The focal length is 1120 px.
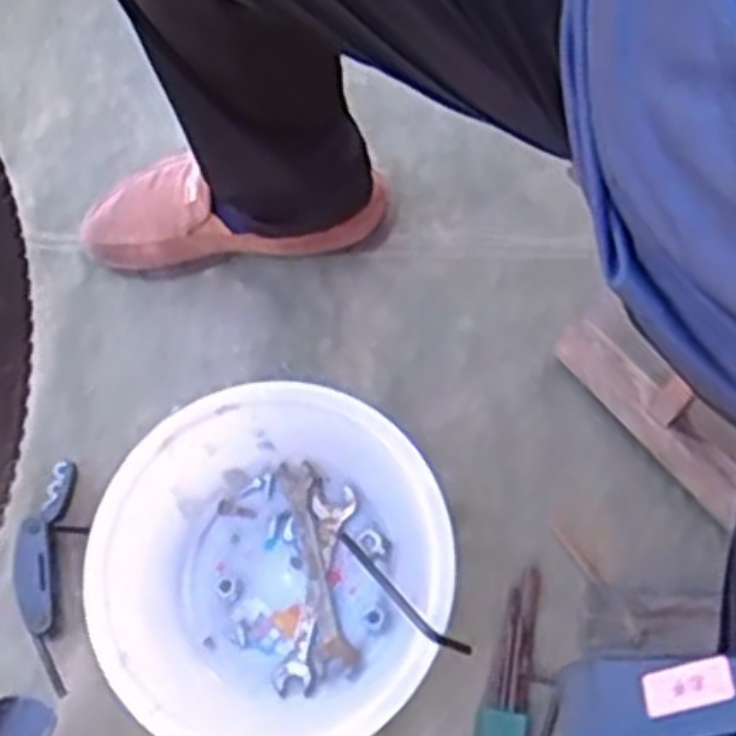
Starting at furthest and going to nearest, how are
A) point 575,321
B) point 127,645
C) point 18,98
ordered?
point 18,98 > point 575,321 > point 127,645

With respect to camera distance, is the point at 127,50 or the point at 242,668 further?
the point at 127,50

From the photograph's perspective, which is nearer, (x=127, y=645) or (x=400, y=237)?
(x=127, y=645)

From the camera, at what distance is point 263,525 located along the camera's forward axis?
857 mm

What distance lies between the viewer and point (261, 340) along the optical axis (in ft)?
3.035

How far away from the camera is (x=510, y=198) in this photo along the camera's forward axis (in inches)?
35.13

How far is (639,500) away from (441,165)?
1.010 ft

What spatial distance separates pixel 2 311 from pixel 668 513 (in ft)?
1.638

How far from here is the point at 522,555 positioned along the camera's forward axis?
0.833m

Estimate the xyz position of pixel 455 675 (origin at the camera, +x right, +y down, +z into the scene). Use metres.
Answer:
(0.061, 0.214, 0.808)

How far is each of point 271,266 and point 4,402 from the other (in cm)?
39.7

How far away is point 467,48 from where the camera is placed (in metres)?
0.509

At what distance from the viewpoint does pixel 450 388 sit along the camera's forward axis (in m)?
0.886

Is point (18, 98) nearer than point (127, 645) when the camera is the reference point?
No

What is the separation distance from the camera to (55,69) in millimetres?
990

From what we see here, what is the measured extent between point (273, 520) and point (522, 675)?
211 mm

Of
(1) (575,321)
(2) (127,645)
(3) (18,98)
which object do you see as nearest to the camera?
(2) (127,645)

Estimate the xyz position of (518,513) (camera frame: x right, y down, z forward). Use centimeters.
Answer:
(11.2, 10.8, 84.8)

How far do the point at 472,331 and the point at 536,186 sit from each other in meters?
0.127

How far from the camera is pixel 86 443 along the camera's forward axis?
3.000 feet

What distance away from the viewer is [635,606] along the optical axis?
0.805 m

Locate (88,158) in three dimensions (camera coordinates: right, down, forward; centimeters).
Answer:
(-24.9, -18.7, 98.6)

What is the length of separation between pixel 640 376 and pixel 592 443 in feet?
0.197
